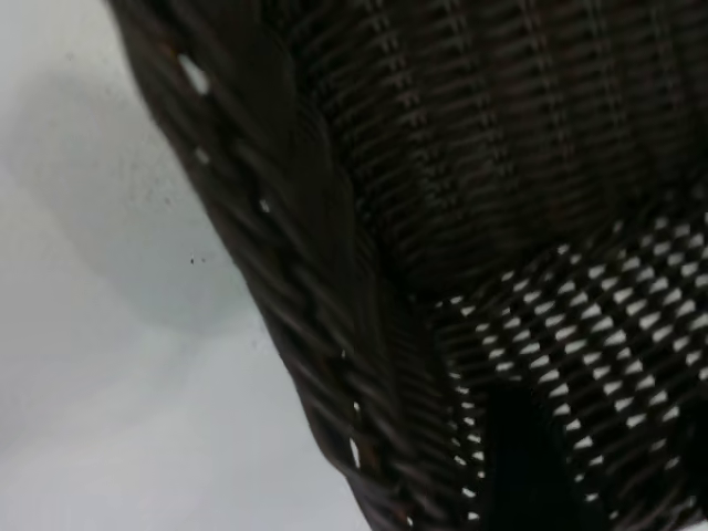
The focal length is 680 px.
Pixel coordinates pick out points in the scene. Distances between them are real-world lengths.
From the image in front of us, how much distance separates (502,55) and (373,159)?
4.0 cm

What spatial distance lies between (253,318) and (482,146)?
10.3cm

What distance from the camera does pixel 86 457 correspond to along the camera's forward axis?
0.769ft

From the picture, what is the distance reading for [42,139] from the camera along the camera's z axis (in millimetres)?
197

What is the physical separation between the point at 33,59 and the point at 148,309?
8.1 centimetres

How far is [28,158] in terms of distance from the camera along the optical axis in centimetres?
19.8

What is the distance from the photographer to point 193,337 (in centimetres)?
22.9

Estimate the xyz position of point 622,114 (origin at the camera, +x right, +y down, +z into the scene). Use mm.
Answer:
(64, -39, 167)

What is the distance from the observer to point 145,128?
0.20 metres

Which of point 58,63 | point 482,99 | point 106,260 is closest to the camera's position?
point 482,99

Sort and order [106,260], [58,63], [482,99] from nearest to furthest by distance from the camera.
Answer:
[482,99], [58,63], [106,260]

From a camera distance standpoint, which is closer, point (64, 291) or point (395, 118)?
point (395, 118)

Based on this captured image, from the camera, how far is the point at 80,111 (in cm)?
19.7

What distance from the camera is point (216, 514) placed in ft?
0.84

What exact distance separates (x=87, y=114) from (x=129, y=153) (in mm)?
15

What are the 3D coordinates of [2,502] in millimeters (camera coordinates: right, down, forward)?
(-122, 78, 232)

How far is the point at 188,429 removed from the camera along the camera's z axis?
0.790 feet

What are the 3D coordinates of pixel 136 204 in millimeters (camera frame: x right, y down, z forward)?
(-69, -21, 210)

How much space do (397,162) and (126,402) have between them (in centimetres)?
12.9

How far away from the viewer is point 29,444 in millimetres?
227

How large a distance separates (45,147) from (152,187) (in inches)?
1.22

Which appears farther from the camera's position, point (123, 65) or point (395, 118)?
point (123, 65)

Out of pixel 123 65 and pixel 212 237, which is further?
pixel 212 237
